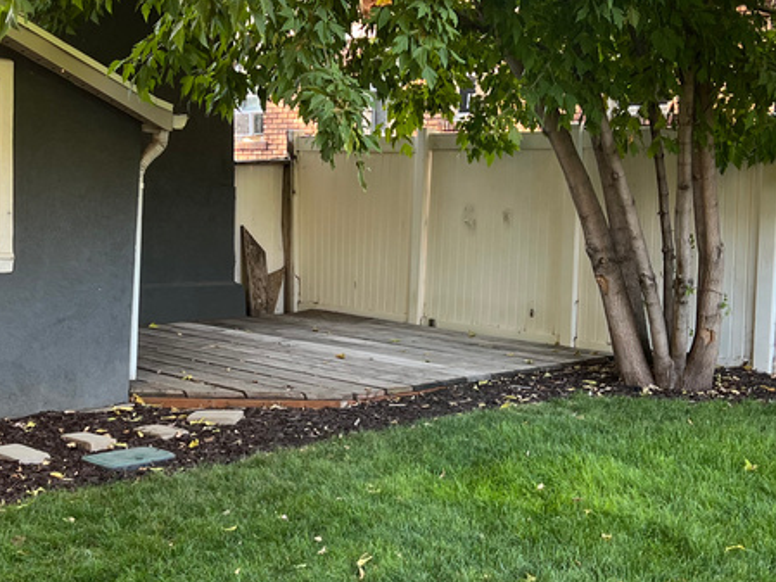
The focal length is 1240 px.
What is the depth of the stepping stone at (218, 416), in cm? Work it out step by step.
Edges: (187, 418), (244, 417)
Actual size ~ 35.8 cm
Size in pixels = sqrt((244 - 187)**2 + (418 - 417)**2) = 57 px
Depth = focal length * actual size / size in pixels = 1240 * 35.8 / 57 = 778.8 cm
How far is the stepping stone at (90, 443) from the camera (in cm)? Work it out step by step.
Edges: (63, 441), (117, 441)
Actual size ~ 30.5 cm
Size in pixels = 117 - 63 = 54 px
Depth = focal length * actual size / size in pixels = 1240 * 30.5 / 54 = 700.4 cm
